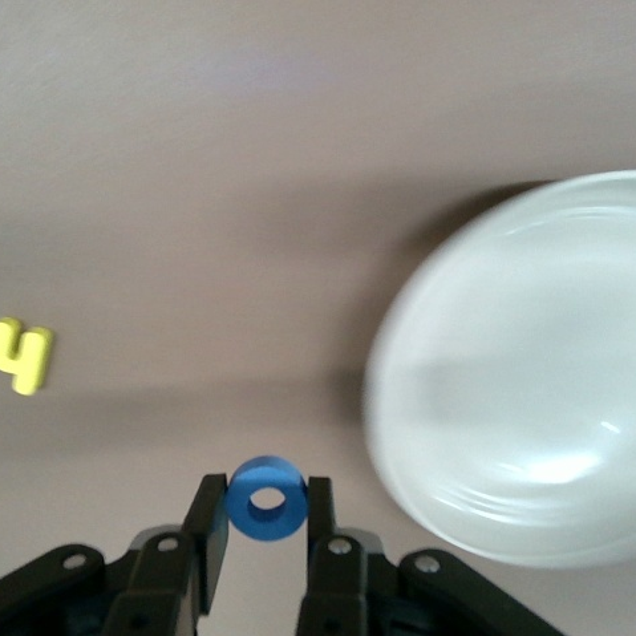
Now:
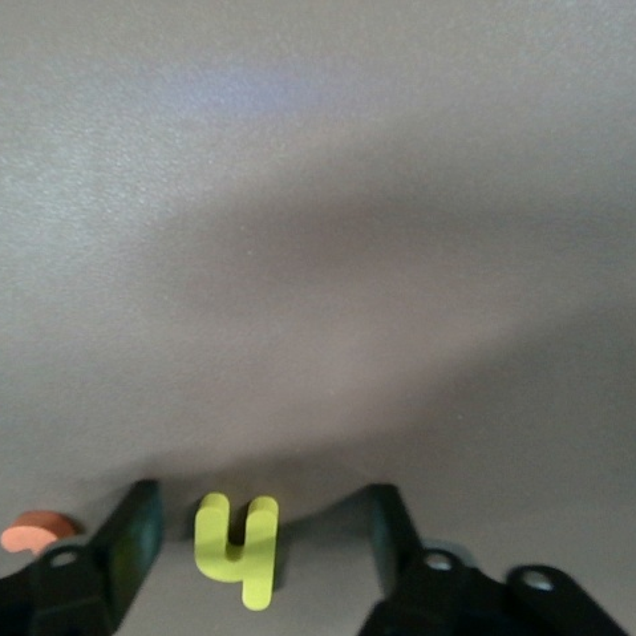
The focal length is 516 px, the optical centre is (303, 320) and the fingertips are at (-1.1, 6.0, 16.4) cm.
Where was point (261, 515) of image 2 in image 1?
[36, 336]
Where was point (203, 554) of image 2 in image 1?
out of view
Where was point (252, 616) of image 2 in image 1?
[18, 398]
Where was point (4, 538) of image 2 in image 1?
out of view
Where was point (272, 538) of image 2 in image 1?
[43, 354]
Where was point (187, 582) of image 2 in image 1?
out of view
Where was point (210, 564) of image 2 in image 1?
out of view
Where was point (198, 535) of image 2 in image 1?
out of view
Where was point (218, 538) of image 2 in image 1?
[3, 343]
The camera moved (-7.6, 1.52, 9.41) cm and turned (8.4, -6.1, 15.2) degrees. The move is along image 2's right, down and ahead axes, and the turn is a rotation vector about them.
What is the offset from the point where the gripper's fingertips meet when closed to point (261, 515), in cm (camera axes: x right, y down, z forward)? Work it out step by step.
Same point in image 1: (36, 336)
Lens distortion: small
Without the rotation = (36, 336) rotated by (-8.4, 6.1, -15.2) degrees = (119, 471)
Disparity in x = 119 - 261 = -142 px
Pixels from centre = 119 - 303 = -184 px
Depth = (focal length * move right - pixels from centre * move ahead) / disparity = (516 * (-7.6) - (-184) * 9.41) / (-142) = (-3921.6 - (-1731.44)) / (-142) = -2190.16 / (-142) = 15.4 cm
Right of the camera = (x - centre x) * depth / focal length = (261 - 303) * 15.4 / 516 = -1.3 cm
Down from the camera = (y - centre y) * depth / focal length = (515 - 320) * 15.4 / 516 = 5.8 cm
Offset = (right, down, depth) - fingertips = (-1.3, 5.8, 15.4) - (-1.1, 6.0, 16.4) = (-0.2, -0.2, -1.0) cm
Between the fingers? yes
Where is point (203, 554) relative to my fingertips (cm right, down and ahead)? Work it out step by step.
Same point in image 1: out of view, so can't triangulate
Depth ≈ 14.6 cm
Right of the camera = (x - centre x) * depth / focal length = (203 - 303) * 14.6 / 516 = -2.8 cm
Down from the camera = (y - centre y) * depth / focal length = (554 - 320) * 14.6 / 516 = 6.6 cm
Offset = (right, down, depth) - fingertips = (-2.8, 6.6, 14.6) - (-1.1, 6.0, 16.4) = (-1.7, 0.6, -1.8) cm
Between the fingers? yes
